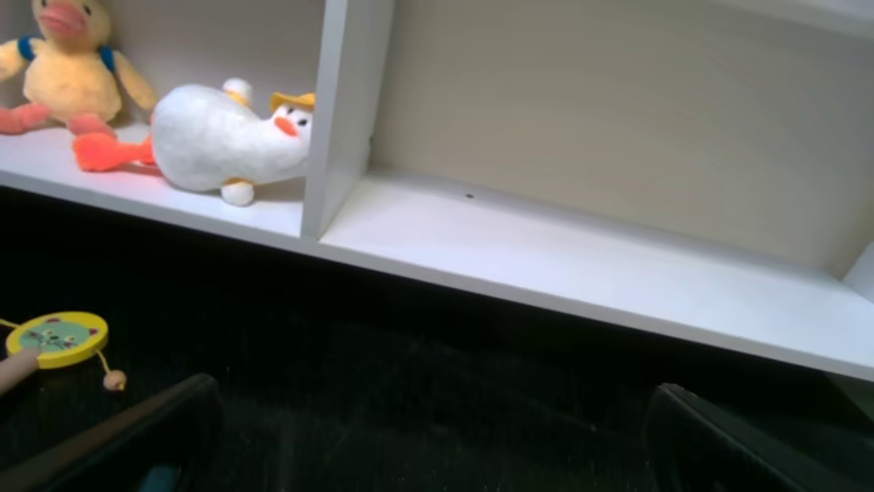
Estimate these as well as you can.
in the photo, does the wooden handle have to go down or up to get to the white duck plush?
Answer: up
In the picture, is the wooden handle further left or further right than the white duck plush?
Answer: left
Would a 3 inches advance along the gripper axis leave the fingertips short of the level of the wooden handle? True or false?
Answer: true
